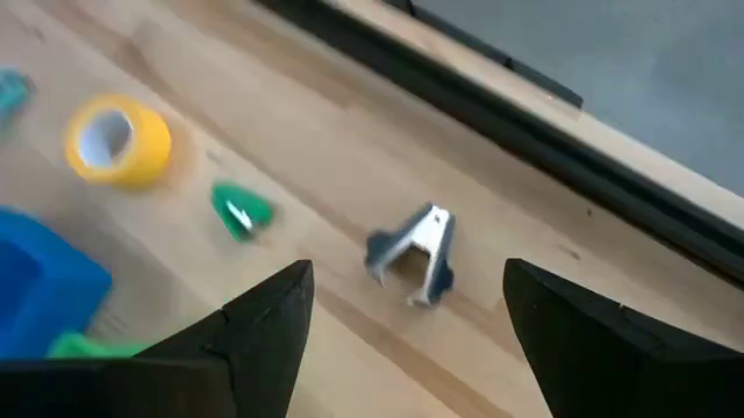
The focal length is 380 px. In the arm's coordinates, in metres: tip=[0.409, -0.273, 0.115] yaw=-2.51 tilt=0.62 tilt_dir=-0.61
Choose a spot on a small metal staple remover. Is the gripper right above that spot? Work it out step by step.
Small metal staple remover: at (431, 230)
Where the gripper would land: (438, 284)
Gap right in the image ~ -0.003 m
Gap up in the image ~ 0.030 m
Image right, in the arm's axes = (cos(yaw), sin(yaw)) = (cos(-2.51), sin(-2.51)) = (-0.807, -0.590)
Image up, in the arm's axes = (-sin(yaw), cos(yaw)) = (0.590, -0.807)
Move = gap right * image right + gap up * image up = -0.003 * (-0.807, -0.590) + 0.030 * (0.590, -0.807) = (0.020, -0.022) m
New position = tip + move = (0.409, -0.273) + (0.020, -0.022) = (0.429, -0.295) m
Length of the move = sqrt(0.020**2 + (-0.022)**2) = 0.030 m
Lined up (within 0.02 m)? 0.030 >= 0.02, so no
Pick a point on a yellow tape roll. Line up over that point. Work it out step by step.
Yellow tape roll: at (116, 142)
Where the gripper would land: (438, 284)
Gap right in the image ~ -0.216 m
Gap up in the image ~ 0.097 m
Image right, in the arm's axes = (cos(yaw), sin(yaw)) = (cos(-2.51), sin(-2.51)) = (-0.807, -0.590)
Image up, in the arm's axes = (-sin(yaw), cos(yaw)) = (0.590, -0.807)
Move = gap right * image right + gap up * image up = -0.216 * (-0.807, -0.590) + 0.097 * (0.590, -0.807) = (0.232, 0.049) m
New position = tip + move = (0.409, -0.273) + (0.232, 0.049) = (0.641, -0.224) m
Length of the move = sqrt(0.232**2 + 0.049**2) = 0.237 m
Already lined up (within 0.02 m)? 0.237 >= 0.02, so no
